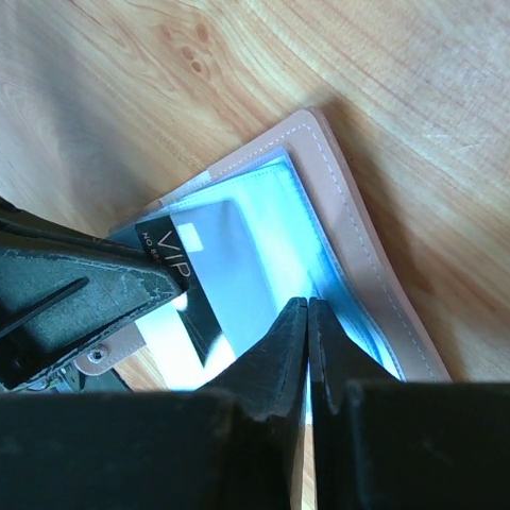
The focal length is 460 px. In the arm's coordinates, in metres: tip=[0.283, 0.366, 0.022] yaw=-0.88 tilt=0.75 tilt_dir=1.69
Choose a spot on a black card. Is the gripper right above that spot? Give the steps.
Black card: at (220, 267)
Where the gripper would land: (313, 292)
Offset right in the image ~ -0.034 m
Offset up in the image ~ 0.002 m
Image right, in the arm's axes = (cos(yaw), sin(yaw)) = (cos(-0.88), sin(-0.88)) = (0.637, -0.771)
Image up, in the arm's axes = (-sin(yaw), cos(yaw)) = (0.771, 0.637)
Move = offset right * image right + offset up * image up = -0.034 * (0.637, -0.771) + 0.002 * (0.771, 0.637) = (-0.020, 0.027) m
Target = tip + move = (0.283, 0.366) + (-0.020, 0.027) = (0.263, 0.393) m
Distance to move = sqrt((-0.020)**2 + 0.027**2) = 0.034 m
Lined up (within 0.02 m)? 0.034 >= 0.02, so no
